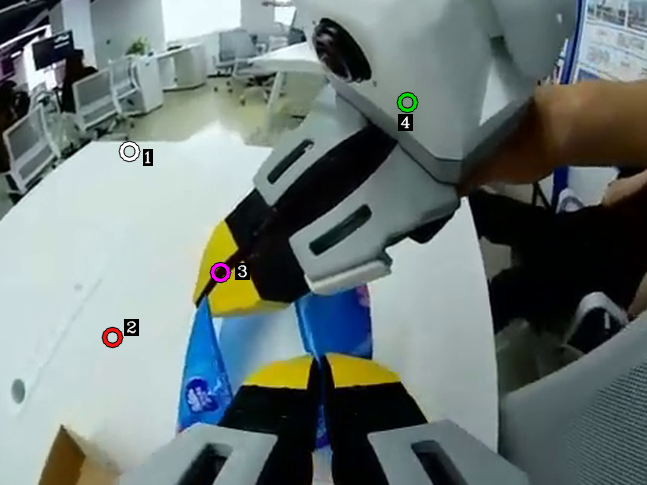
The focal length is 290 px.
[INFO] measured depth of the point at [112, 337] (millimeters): 296
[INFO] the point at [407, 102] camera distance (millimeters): 65
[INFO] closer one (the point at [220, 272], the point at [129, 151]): point at [220, 272]
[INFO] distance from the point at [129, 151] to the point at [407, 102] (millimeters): 872
